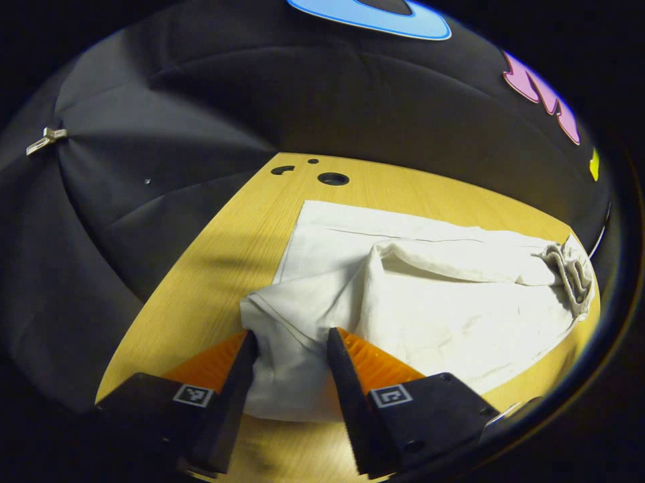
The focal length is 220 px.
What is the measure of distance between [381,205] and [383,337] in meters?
0.229

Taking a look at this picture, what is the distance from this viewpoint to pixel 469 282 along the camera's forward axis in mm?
181

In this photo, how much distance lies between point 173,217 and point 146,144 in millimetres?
211

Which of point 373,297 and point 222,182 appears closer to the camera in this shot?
point 373,297

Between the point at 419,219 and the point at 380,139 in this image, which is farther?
the point at 380,139

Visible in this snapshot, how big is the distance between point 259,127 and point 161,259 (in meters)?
0.424

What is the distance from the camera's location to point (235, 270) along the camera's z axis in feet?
0.621

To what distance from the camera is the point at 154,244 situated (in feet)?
1.298

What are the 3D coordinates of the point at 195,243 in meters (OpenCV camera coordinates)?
(-0.144, 0.002, 0.216)

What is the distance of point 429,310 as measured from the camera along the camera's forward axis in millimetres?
157

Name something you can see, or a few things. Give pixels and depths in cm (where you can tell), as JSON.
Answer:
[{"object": "waistband", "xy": [570, 275]}, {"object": "trousers", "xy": [435, 302], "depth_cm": 16.4}]

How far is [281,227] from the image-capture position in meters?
0.248

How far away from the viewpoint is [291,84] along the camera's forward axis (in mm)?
291

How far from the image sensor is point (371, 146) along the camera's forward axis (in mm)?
413

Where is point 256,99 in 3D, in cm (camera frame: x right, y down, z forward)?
(-11.6, -32.1, 32.2)

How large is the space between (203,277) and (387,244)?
0.168 metres

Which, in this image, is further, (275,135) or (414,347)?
(275,135)

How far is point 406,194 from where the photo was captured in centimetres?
34.3
